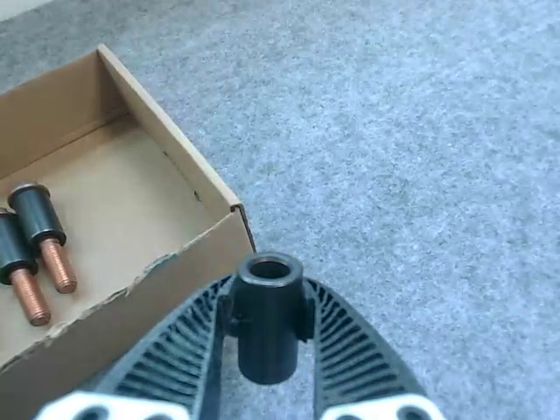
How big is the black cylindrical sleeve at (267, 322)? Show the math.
Real size ≈ 4.1 cm
Edge pixels: (267, 253), (267, 383)
Apparent size = 383 − 253 = 130 px
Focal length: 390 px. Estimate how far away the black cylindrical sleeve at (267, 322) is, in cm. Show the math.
Depth = focal length × real size / apparent size = 390 × 4.1 / 130 = 12.3 cm
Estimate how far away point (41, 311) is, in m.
0.187
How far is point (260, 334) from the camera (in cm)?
11.8
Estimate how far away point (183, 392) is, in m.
0.080
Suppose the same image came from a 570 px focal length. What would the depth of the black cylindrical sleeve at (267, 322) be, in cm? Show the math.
Depth = focal length × real size / apparent size = 570 × 4.1 / 130 = 18.0 cm
